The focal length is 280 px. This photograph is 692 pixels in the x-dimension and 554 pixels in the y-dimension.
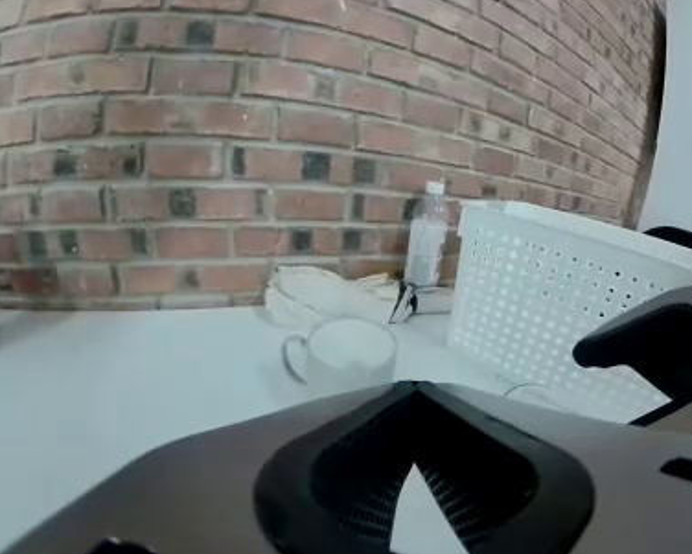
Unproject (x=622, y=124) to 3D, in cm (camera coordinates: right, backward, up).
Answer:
(85.2, -51.8, 47.8)

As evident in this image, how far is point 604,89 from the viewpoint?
452 millimetres

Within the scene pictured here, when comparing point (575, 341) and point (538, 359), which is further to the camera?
point (538, 359)

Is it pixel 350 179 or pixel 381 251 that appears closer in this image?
pixel 350 179

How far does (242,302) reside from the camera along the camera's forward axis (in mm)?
465

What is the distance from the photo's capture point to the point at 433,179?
45.9cm

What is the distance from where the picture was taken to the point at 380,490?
0.273 feet

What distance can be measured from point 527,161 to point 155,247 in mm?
720

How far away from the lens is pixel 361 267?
1.627ft

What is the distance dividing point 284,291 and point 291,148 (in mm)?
206

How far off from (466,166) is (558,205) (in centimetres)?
34.2

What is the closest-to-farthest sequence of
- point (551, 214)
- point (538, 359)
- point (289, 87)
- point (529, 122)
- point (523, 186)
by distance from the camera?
point (538, 359), point (289, 87), point (551, 214), point (529, 122), point (523, 186)

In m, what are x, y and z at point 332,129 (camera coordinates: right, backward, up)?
(-0.027, -0.385, 0.218)

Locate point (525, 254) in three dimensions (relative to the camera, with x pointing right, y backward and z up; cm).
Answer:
(19.2, -25.7, 2.1)

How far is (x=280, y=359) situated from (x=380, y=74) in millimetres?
434

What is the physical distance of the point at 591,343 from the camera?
14.9cm

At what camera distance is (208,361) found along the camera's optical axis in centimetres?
34.2

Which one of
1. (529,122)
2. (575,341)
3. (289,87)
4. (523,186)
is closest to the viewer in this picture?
(575,341)

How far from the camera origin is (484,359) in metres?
0.337

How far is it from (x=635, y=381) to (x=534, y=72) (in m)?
0.603

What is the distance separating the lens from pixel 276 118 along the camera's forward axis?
1.188 ft

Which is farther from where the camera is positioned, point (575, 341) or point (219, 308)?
point (219, 308)

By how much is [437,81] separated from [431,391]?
48.1 cm
